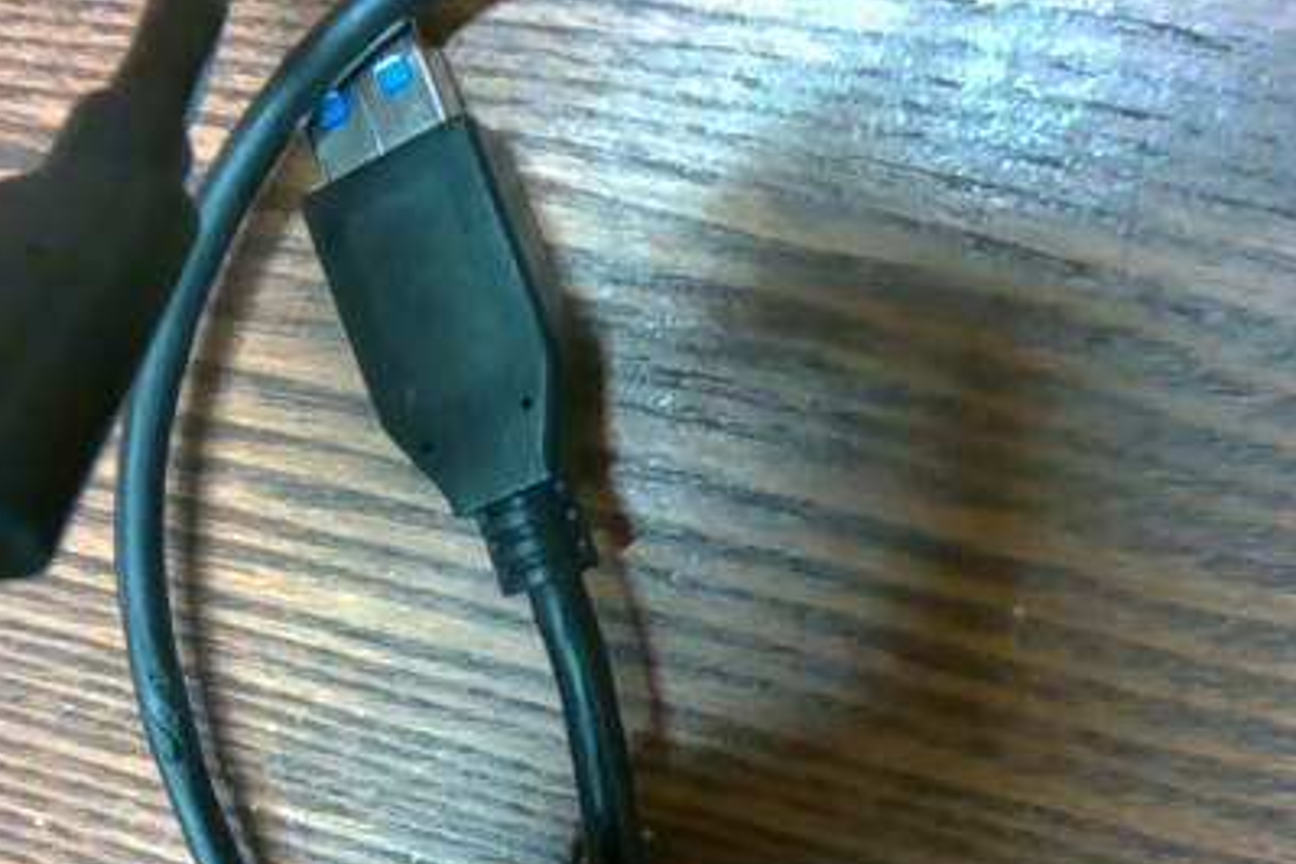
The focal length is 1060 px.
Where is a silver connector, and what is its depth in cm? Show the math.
Pixel: (394, 102)
Opposite edges: (306, 134), (444, 62)
Apparent span = sqrt((444 - 306)^2 + (134 - 62)^2) = 156 px
Real span: about 1.3 cm
Depth = focal length * real span / apparent span = 1060 * 1.3 / 156 = 8.8 cm
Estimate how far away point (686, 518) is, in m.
0.090
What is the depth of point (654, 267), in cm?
8.6
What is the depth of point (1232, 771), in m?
0.085
